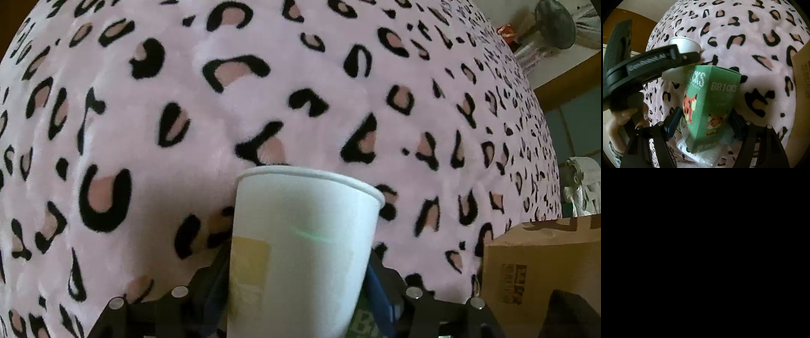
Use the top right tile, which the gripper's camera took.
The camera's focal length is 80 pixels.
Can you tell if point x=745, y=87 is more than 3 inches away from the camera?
yes
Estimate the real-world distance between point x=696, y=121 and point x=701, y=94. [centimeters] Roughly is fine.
3 centimeters
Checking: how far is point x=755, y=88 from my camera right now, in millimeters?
92 millimeters
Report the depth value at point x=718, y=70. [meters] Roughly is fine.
0.07 meters
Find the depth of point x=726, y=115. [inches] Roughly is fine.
3 inches
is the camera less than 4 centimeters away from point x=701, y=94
no
